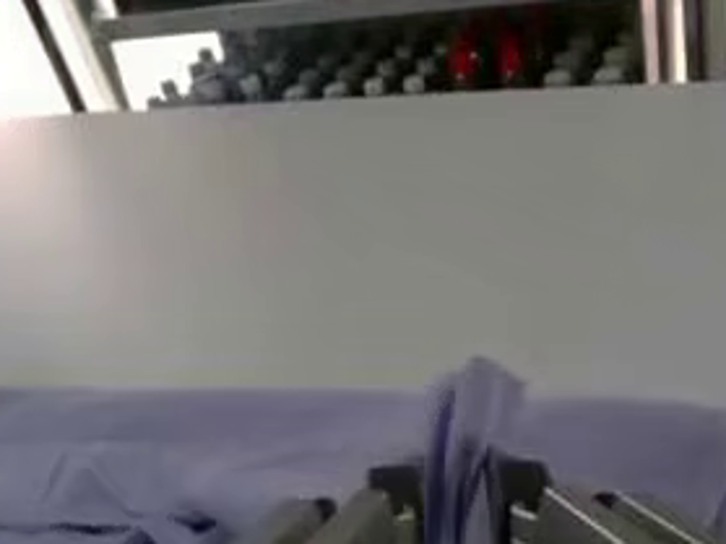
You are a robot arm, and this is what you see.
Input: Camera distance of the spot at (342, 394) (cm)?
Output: It's about 40.2 cm away.
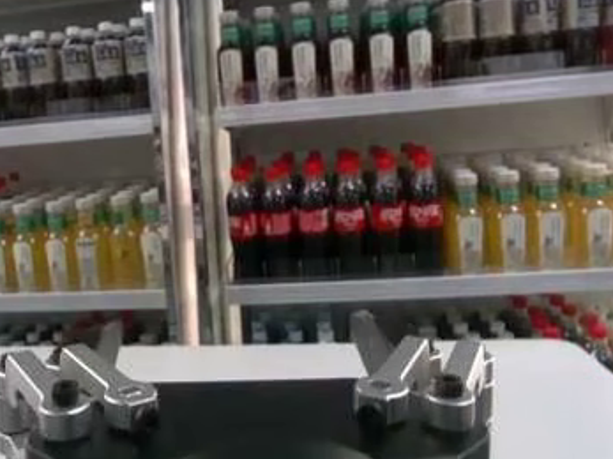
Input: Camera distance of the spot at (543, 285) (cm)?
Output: It's about 113.5 cm away.
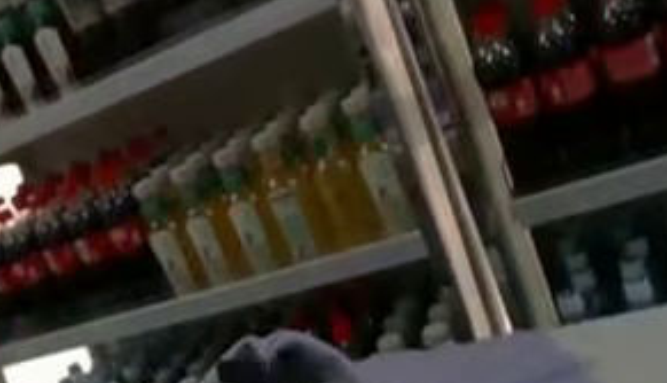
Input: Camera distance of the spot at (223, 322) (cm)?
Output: It's about 141.4 cm away.
